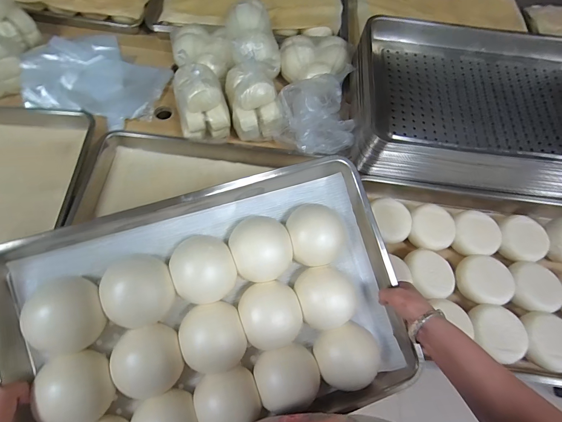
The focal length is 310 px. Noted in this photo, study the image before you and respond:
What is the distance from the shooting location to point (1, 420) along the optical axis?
0.335m

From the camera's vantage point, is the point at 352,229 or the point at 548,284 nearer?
the point at 352,229

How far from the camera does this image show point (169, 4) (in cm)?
89.0

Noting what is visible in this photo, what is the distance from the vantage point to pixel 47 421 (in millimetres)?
363

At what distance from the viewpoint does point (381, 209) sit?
687mm

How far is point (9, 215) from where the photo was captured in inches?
25.29

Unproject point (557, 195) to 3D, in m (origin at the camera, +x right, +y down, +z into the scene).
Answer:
(0.641, -0.035, 0.771)

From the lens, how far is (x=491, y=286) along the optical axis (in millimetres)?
650

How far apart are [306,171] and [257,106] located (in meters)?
0.260

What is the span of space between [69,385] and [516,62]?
46.47 inches

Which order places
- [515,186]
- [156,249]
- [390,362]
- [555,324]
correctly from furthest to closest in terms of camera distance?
[515,186] > [555,324] > [390,362] > [156,249]

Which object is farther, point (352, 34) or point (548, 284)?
point (352, 34)

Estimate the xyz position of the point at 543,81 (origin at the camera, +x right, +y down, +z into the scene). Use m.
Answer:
(0.656, -0.325, 0.836)

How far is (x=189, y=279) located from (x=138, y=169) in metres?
0.393

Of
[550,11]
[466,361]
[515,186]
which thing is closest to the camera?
[466,361]

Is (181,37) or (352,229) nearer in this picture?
(352,229)

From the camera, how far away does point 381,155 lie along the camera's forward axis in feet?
2.292

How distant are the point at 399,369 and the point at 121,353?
440 millimetres

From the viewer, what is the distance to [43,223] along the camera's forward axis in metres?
0.674

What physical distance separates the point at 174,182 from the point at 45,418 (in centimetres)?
49.4

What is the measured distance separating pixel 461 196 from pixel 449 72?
12.47 inches

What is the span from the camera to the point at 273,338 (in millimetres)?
470

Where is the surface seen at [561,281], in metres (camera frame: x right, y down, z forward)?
(0.572, 0.145, 0.676)
